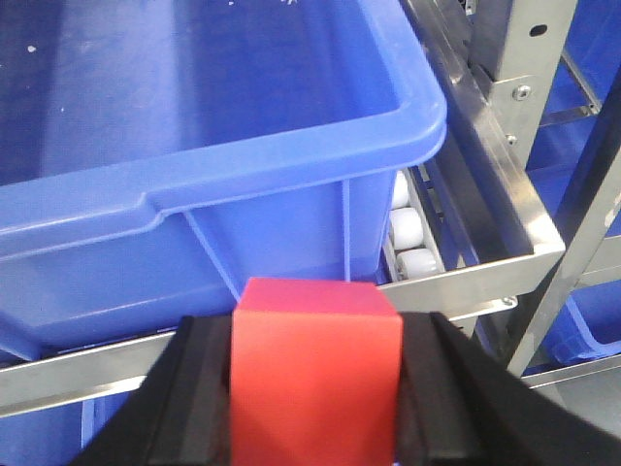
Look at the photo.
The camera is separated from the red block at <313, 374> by 9.5 centimeters.
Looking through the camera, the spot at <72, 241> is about 17.5 centimeters away.
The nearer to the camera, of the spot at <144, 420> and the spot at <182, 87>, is the spot at <144, 420>.
